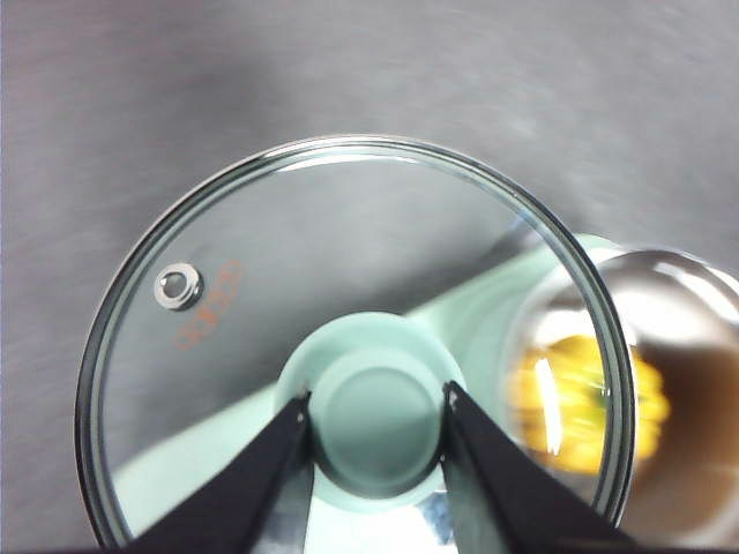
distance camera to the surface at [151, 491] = 14.4 cm
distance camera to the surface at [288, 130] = 39.9 cm
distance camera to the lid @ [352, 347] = 11.8 cm
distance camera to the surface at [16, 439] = 32.9 cm
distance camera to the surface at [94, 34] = 38.9 cm
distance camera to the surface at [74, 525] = 32.5 cm
